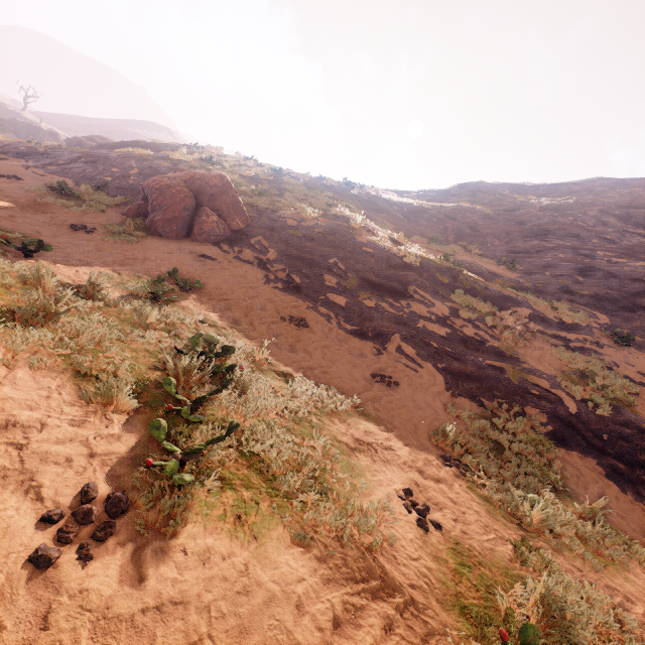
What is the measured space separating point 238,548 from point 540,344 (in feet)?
34.5

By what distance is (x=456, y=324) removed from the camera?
32.3 ft

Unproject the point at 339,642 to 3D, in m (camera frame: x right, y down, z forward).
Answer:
(0.11, 2.04, 2.06)

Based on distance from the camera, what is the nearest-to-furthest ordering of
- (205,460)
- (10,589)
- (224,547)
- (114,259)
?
(10,589) → (224,547) → (205,460) → (114,259)

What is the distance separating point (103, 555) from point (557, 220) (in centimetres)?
2826

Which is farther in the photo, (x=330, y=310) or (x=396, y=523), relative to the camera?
(x=330, y=310)

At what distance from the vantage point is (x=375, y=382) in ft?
22.4

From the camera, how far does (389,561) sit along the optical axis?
2.81 m

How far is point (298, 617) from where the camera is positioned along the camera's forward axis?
2.10 meters

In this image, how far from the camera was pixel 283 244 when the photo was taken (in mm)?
12211

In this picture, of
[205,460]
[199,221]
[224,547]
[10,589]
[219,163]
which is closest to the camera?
[10,589]

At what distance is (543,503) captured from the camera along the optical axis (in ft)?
13.7

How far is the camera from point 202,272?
9.21 metres

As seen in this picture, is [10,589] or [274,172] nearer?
[10,589]

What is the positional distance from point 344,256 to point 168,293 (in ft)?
22.3

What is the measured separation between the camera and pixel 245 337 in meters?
6.58

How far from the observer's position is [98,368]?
370cm

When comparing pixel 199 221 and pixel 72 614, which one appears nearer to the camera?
pixel 72 614

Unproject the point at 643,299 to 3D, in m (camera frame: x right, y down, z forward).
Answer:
(13.04, -0.92, 13.10)

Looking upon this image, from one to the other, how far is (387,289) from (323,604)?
954cm

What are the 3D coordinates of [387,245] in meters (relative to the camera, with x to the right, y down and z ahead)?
(2.65, -3.14, 13.14)

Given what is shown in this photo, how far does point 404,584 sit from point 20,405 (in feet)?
11.5

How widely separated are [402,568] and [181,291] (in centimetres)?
684
